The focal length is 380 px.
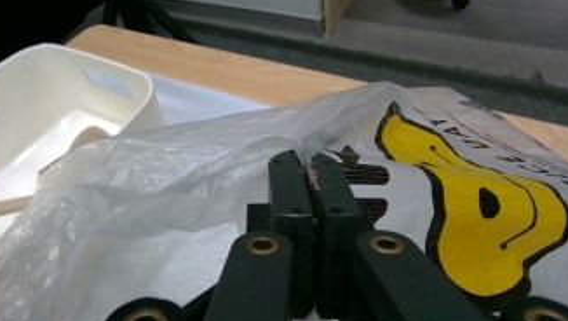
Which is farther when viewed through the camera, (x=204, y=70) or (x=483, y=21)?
(x=483, y=21)

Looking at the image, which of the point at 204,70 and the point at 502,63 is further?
the point at 502,63

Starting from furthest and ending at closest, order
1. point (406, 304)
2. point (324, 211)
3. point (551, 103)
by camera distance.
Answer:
point (551, 103) > point (324, 211) > point (406, 304)

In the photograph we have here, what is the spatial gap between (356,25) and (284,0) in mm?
311

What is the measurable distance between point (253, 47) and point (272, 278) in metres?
1.555

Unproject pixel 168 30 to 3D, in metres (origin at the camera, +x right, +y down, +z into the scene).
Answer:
(-0.463, -0.518, 1.467)

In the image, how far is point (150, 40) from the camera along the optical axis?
1.876 feet

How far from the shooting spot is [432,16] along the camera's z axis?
5.052 feet

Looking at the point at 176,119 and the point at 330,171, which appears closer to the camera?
the point at 330,171

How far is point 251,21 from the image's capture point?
1.640m

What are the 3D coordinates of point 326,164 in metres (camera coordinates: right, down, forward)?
(0.011, 0.001, 0.098)

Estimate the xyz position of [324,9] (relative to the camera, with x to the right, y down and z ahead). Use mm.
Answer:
(158, -590, 1471)

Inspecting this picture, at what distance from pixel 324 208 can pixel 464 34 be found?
1.601 m

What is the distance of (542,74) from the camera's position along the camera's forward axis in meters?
1.268

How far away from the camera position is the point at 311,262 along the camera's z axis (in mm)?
78

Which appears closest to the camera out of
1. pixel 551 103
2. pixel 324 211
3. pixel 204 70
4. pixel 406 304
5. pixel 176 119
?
pixel 406 304

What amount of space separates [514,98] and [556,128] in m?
0.955

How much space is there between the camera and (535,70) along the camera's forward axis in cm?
128.3

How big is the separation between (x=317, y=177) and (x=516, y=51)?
154.7 cm

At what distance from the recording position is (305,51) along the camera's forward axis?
1490mm

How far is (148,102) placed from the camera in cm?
30.8

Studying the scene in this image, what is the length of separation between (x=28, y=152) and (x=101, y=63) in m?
0.154

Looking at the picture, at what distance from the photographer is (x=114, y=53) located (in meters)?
0.560
